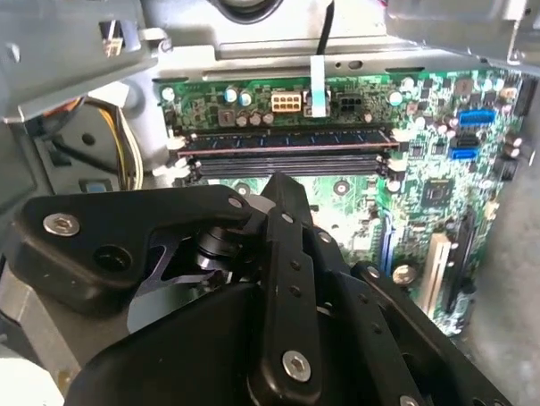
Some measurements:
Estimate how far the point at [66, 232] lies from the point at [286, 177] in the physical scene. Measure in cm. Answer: 10.5 cm.
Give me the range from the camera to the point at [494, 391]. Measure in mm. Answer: 84 mm.
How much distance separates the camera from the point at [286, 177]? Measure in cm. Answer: 16.1 cm.
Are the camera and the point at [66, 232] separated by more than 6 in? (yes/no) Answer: No.
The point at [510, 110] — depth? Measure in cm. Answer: 23.1 cm.
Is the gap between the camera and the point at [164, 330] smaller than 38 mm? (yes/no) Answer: No.
